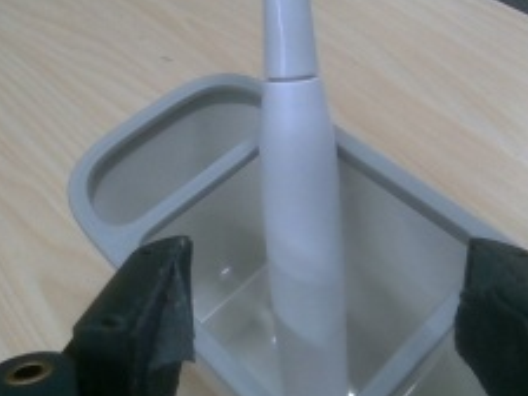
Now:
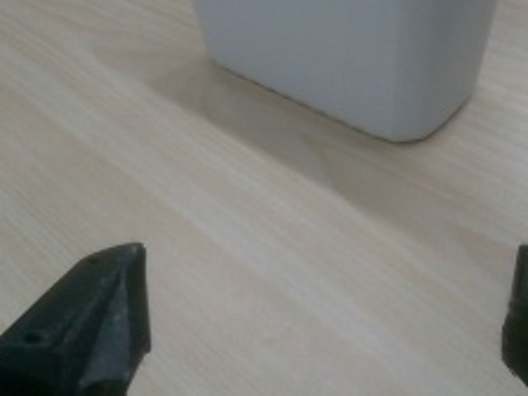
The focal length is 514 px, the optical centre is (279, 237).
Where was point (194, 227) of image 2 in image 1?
out of view
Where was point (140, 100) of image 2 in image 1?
hidden
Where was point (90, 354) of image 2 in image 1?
on the gripper
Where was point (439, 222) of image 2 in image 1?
out of view
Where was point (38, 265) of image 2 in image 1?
out of view
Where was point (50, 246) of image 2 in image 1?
out of view
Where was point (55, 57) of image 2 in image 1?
out of view
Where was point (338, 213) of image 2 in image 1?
out of view
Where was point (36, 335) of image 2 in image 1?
on the gripper
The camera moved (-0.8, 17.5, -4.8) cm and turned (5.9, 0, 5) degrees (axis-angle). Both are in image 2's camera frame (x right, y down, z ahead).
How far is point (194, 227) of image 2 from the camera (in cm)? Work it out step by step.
Same point in image 1: out of view, so can't triangulate
Depth by eye ≈ 22.1 cm
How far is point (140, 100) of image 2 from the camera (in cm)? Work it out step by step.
Same point in image 1: hidden, so can't triangulate
Depth by eye ≈ 27.8 cm
